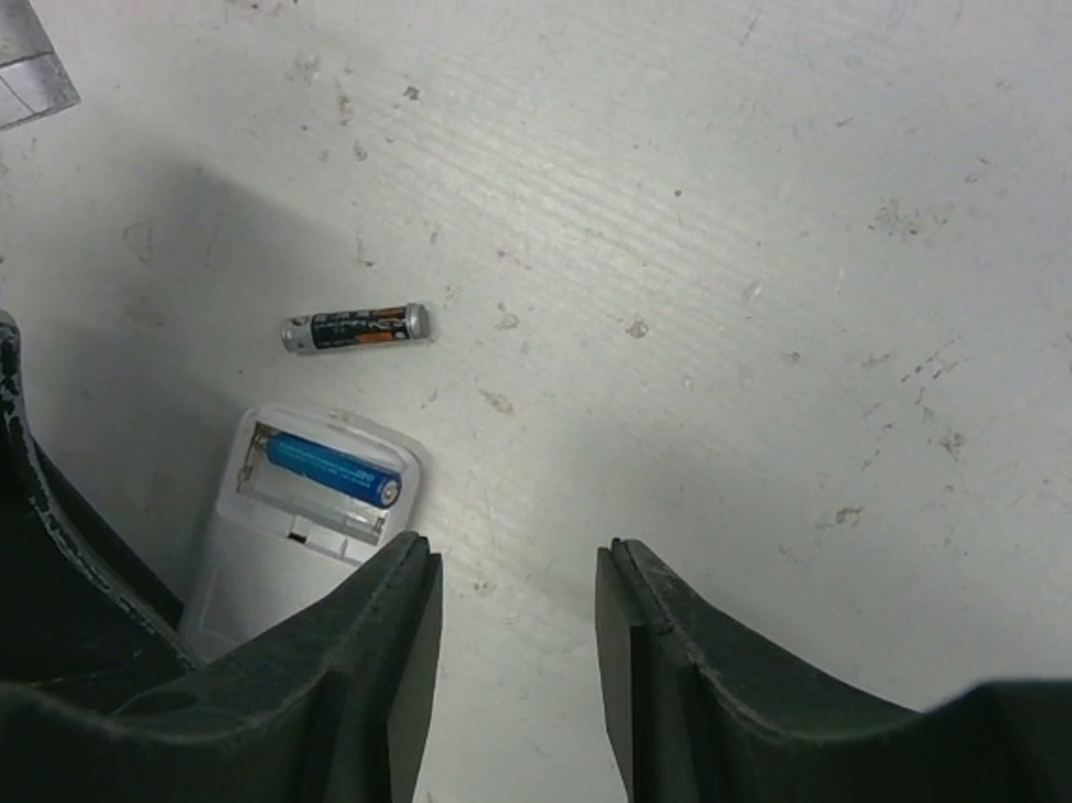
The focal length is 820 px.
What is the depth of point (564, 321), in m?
0.232
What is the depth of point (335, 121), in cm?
23.8
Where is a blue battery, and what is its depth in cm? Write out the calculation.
Position in the image: (297, 454)
Edge pixels: (269, 444), (399, 494)
Size in the image = sqrt((399 - 269)^2 + (494 - 444)^2) = 139 px
True size ≈ 4.1 cm
Depth = focal length * true size / size in the image = 820 * 4.1 / 139 = 24.2 cm
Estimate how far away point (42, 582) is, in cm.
17.1
